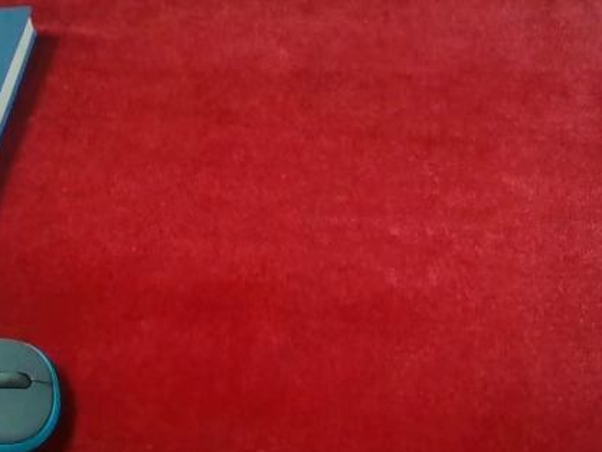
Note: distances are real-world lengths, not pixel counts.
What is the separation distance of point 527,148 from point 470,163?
33 millimetres

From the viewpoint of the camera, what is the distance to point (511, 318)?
0.409 meters

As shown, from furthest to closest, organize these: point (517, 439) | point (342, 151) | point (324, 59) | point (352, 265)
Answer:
point (324, 59) > point (342, 151) > point (352, 265) > point (517, 439)

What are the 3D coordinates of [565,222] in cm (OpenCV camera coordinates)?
(13.4, -0.2, 44.5)

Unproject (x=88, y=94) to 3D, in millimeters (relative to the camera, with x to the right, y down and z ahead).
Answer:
(-129, -80, 528)

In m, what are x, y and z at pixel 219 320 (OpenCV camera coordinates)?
(-0.039, 0.045, 0.416)

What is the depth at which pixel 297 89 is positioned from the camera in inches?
20.54

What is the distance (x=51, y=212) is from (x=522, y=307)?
0.818 ft

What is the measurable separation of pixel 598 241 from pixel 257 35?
250mm

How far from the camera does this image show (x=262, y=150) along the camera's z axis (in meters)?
0.490

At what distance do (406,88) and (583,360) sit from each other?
0.199 m

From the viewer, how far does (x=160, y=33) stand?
56.2 centimetres

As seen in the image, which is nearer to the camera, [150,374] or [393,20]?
[150,374]

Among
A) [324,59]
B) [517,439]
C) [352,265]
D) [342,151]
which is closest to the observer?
[517,439]

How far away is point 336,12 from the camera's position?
569mm

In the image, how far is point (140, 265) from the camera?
0.440m

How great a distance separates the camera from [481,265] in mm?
429

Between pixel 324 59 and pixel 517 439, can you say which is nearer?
pixel 517 439

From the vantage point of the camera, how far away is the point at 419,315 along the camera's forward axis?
0.412 metres

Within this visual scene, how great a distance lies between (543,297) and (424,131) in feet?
0.410

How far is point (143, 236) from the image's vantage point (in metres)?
0.452

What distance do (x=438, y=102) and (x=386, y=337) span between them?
16.5 centimetres

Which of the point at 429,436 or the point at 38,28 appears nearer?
the point at 429,436
